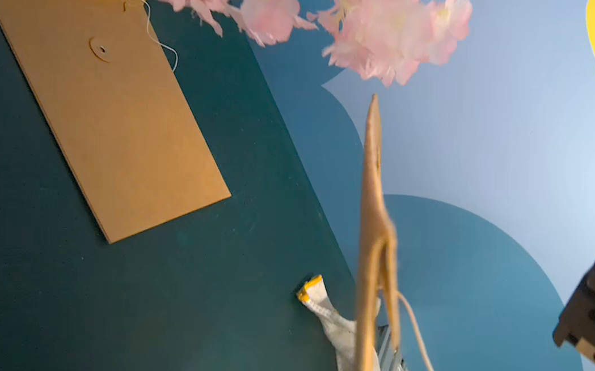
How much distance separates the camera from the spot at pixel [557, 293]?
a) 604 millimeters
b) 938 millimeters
a) 604 millimeters
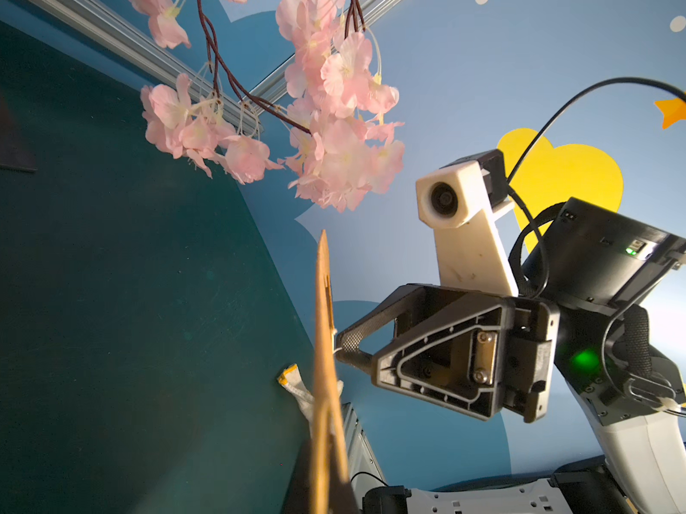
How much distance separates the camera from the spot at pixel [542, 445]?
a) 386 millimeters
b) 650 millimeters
b) 650 millimeters
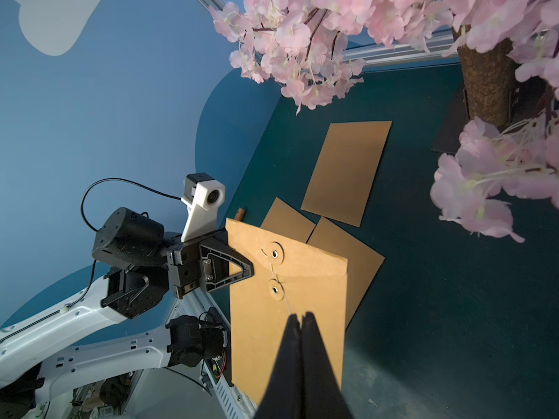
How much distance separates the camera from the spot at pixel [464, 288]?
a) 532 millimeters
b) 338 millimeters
b) 338 millimeters
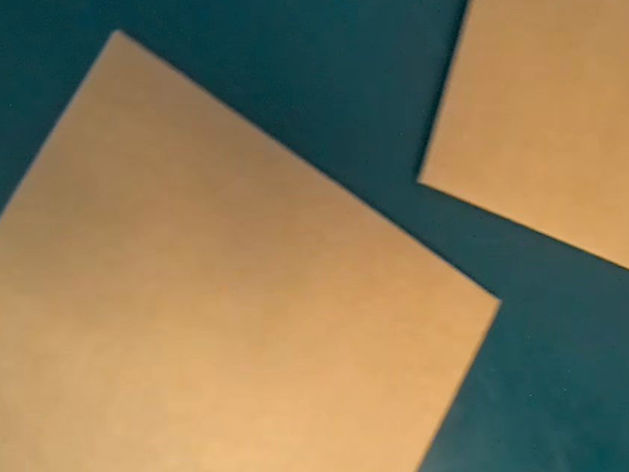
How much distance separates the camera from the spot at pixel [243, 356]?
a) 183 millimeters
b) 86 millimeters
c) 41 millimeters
a) 183 millimeters
